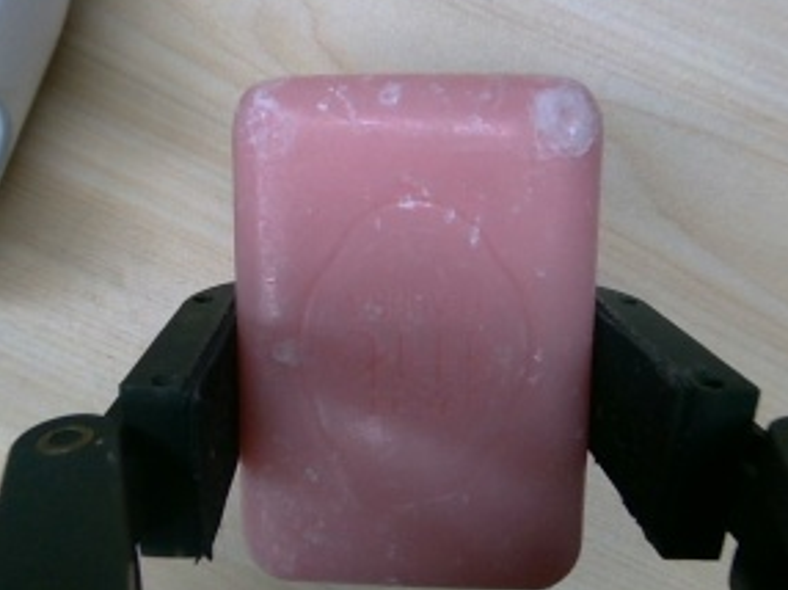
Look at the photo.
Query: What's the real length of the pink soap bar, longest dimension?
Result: About 6.8 centimeters.
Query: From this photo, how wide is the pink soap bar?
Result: About 4.7 centimeters.
